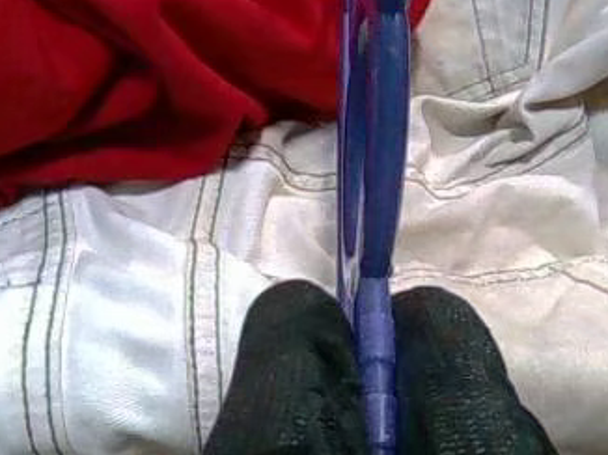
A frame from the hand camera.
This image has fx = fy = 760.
depth reading for the bar @ (379, 110) (m) = 0.08
point (275, 368) camera range (m) = 0.07
point (286, 314) range from camera (m) = 0.08
depth to point (49, 88) (m) = 0.23
camera range to point (362, 362) (m) = 0.08
